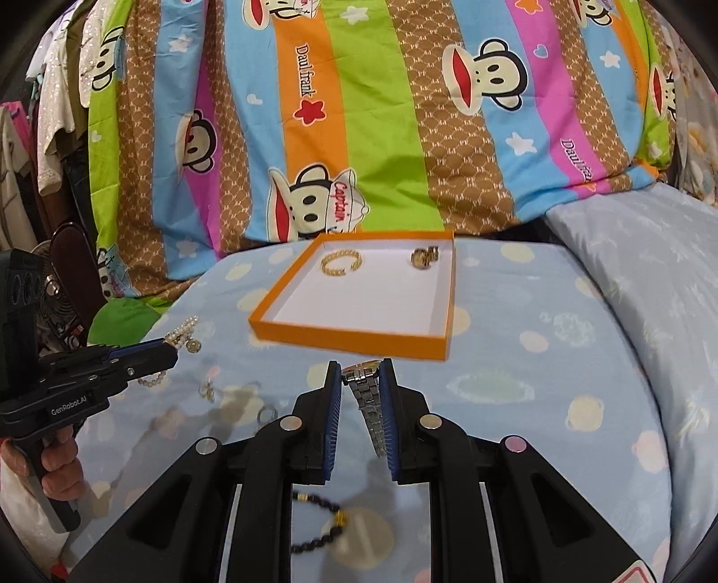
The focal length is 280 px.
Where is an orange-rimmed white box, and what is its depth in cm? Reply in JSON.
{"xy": [387, 308], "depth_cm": 30.8}
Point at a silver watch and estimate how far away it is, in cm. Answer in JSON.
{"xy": [360, 377], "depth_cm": 12.0}
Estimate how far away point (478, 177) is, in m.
0.436
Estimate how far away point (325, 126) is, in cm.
48.5
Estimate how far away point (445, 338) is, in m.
0.216
